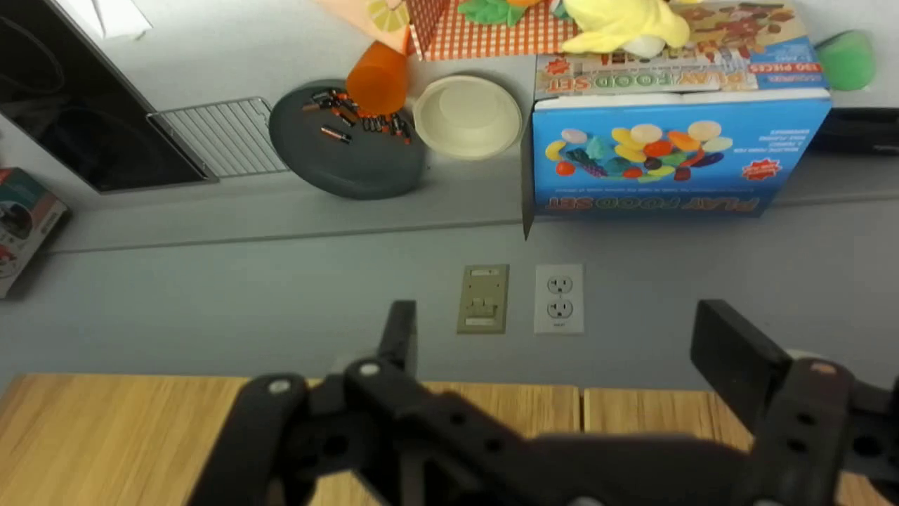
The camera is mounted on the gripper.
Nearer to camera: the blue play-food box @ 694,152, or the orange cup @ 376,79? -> The blue play-food box is closest.
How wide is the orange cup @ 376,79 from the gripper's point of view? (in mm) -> Around 75 millimetres, I'd say.
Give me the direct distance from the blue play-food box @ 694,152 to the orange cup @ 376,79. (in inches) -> They're about 16 inches apart.
